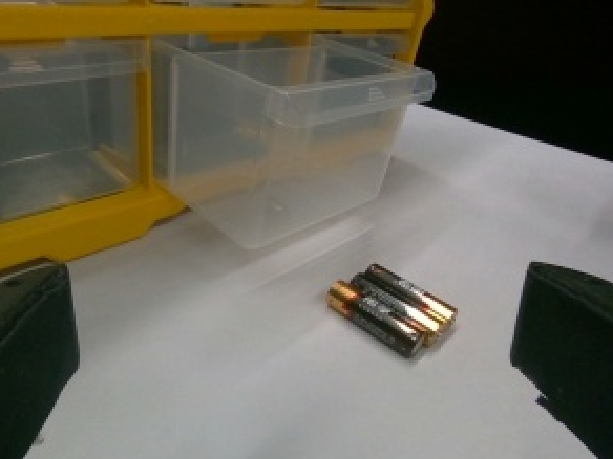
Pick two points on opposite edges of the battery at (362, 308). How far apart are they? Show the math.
Actual span ≈ 4.9 cm
Endpoints: (330, 287), (418, 346)
Apparent span = √((418 − 330)² + (346 − 287)²) = 106 px
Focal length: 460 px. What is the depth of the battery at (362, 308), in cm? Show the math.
Depth = focal length × actual span ÷ apparent span = 460 × 4.9 ÷ 106 = 21.3 cm
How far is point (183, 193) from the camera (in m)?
0.251
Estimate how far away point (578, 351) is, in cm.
7.3
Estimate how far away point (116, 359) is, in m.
0.189
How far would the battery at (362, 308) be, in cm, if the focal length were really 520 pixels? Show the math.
Depth = focal length × actual span ÷ apparent span = 520 × 4.9 ÷ 106 = 24.0 cm
